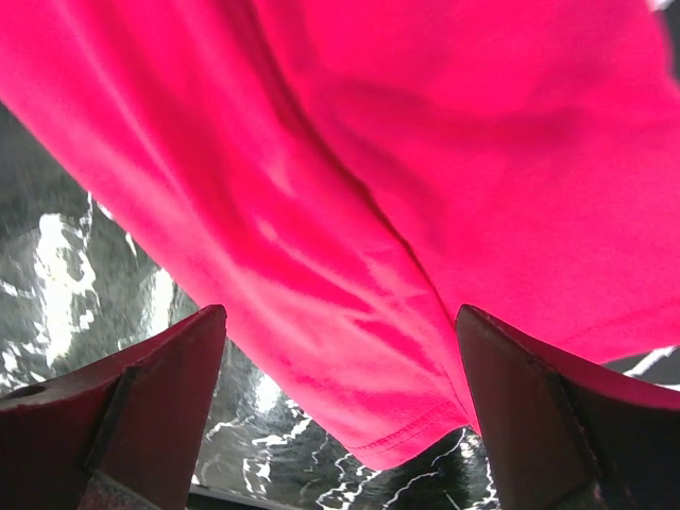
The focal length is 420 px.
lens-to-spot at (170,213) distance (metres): 0.171
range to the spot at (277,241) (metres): 0.174
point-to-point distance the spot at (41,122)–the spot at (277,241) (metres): 0.097
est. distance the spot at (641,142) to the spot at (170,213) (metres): 0.180
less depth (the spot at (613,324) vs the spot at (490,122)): spot at (490,122)
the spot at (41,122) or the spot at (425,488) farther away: spot at (425,488)
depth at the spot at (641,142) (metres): 0.146
